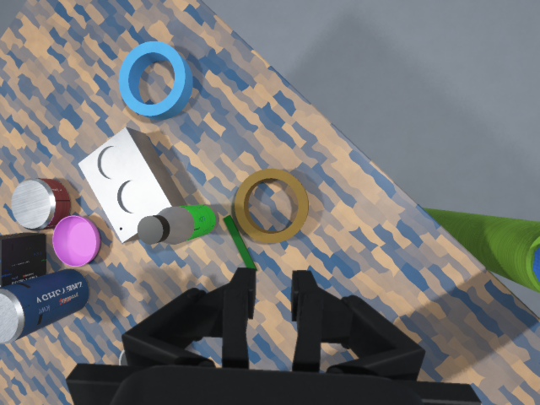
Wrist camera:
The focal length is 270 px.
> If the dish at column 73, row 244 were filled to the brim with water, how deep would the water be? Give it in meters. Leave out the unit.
0.02
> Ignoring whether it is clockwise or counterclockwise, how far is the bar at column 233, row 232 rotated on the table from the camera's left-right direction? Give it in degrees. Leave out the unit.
63
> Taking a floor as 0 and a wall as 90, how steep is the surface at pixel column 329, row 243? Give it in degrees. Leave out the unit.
0
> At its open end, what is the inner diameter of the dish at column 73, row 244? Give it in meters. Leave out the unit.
0.08
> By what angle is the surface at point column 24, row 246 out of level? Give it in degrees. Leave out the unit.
90
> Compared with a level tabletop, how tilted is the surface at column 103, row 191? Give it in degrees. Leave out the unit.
0
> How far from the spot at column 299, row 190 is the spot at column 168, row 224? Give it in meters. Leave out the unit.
0.17
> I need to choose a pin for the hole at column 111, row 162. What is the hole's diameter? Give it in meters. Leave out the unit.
0.05
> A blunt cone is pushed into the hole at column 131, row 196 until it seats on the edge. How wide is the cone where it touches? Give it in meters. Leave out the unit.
0.05
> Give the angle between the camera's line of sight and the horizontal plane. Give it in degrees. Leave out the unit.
79
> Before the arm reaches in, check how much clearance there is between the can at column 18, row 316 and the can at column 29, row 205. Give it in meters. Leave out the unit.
0.07
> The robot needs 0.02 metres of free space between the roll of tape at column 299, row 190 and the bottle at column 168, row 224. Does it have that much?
Yes
